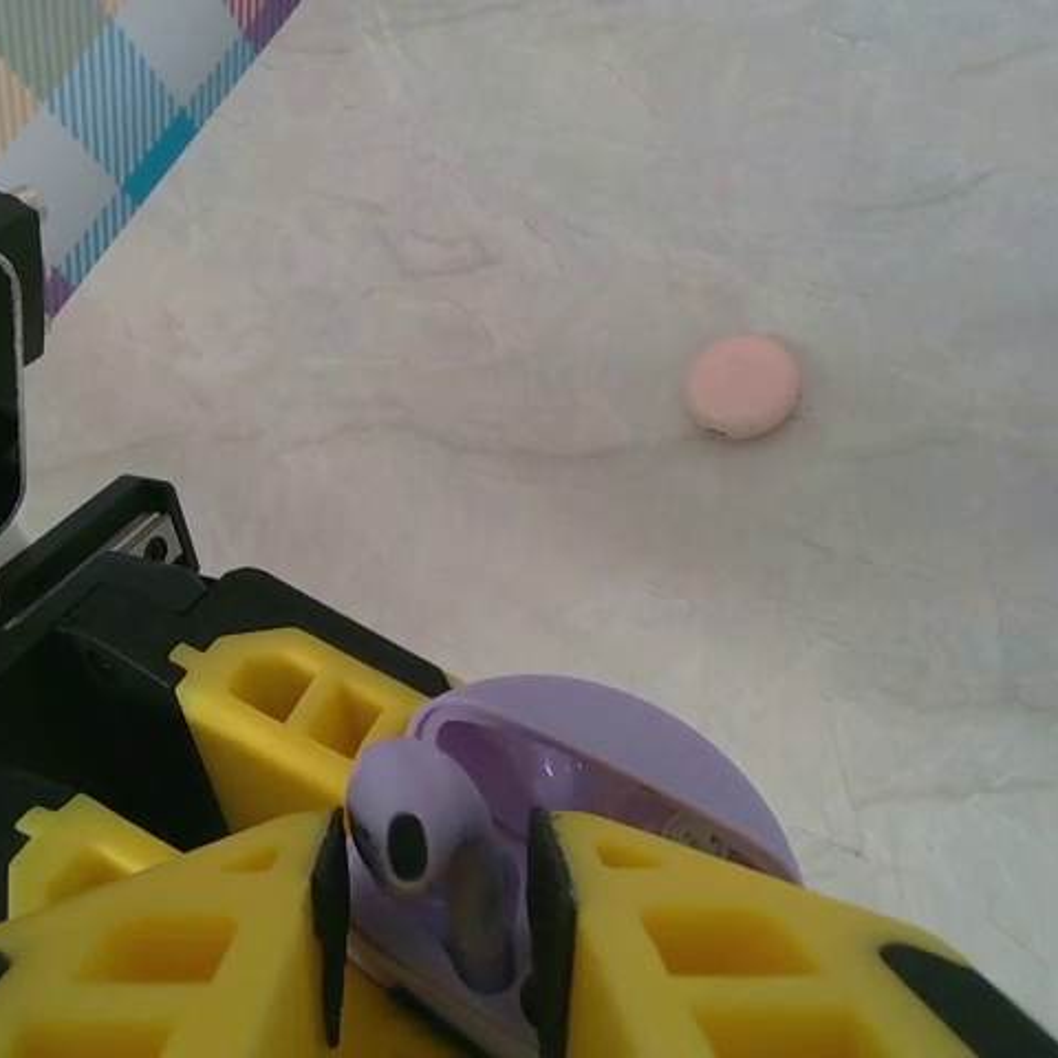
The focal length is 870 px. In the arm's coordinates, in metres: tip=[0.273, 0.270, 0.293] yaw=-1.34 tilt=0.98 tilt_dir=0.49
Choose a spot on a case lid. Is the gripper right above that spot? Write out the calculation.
Case lid: pixel (653, 759)
Going straight down, the gripper lands at: (435, 858)
Error right in the image: about 0.023 m
Error up in the image: about 0.011 m
Image right, in the arm's axes = (cos(yaw), sin(yaw)) = (cos(-1.34), sin(-1.34)) = (0.229, -0.973)
Image up, in the arm's axes = (-sin(yaw), cos(yaw)) = (0.973, 0.229)
Move = error right * image right + error up * image up = 0.023 * (0.229, -0.973) + 0.011 * (0.973, 0.229) = (0.016, -0.020) m
Goal = tip + move = (0.273, 0.270) + (0.016, -0.020) = (0.289, 0.250) m
Length of the move = sqrt(0.016^2 + (-0.020)^2) = 0.026 m
Lined up (within 0.02 m)? 0.026 >= 0.02, so no
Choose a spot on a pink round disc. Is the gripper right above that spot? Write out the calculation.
Pink round disc: pixel (743, 384)
Going straight down, the gripper lands at: (435, 858)
Error right in the image: about 0.055 m
Error up in the image: about 0.228 m
Image right, in the arm's axes = (cos(yaw), sin(yaw)) = (cos(-1.34), sin(-1.34)) = (0.229, -0.973)
Image up, in the arm's axes = (-sin(yaw), cos(yaw)) = (0.973, 0.229)
Move = error right * image right + error up * image up = 0.055 * (0.229, -0.973) + 0.228 * (0.973, 0.229) = (0.234, -0.001) m
Goal = tip + move = (0.273, 0.270) + (0.234, -0.001) = (0.507, 0.269) m
Length of the move = sqrt(0.234^2 + (-0.001)^2) = 0.234 m
Lined up (within 0.02 m)? 0.234 >= 0.02, so no
